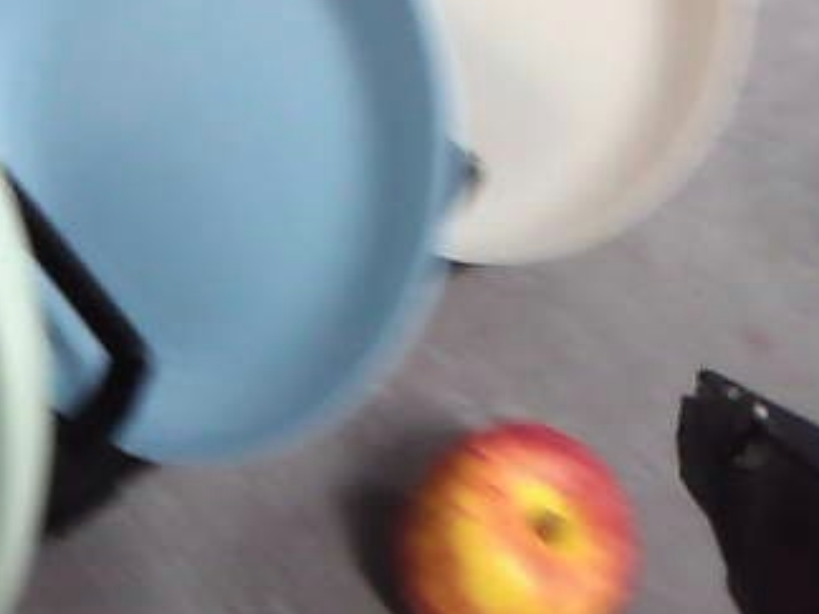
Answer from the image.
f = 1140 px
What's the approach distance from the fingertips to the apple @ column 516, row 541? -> 17 centimeters
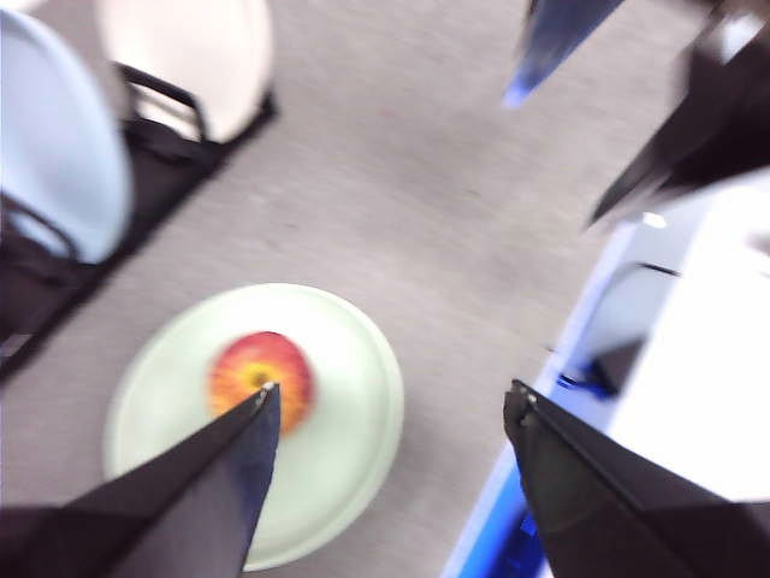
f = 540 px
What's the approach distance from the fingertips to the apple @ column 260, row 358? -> 22 centimeters
